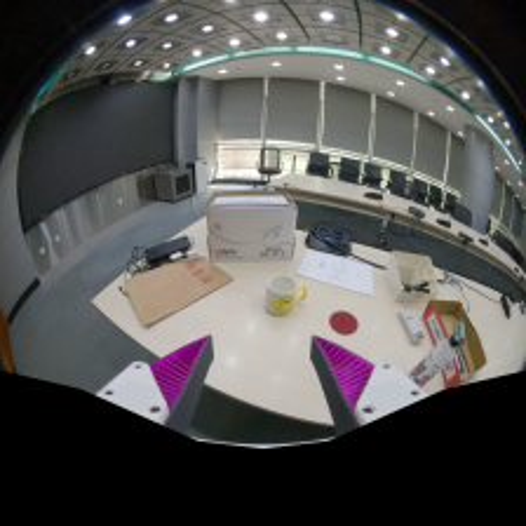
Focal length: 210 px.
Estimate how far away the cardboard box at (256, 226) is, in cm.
74.8
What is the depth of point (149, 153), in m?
3.007
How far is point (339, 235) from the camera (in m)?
0.924
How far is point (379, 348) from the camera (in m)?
0.468
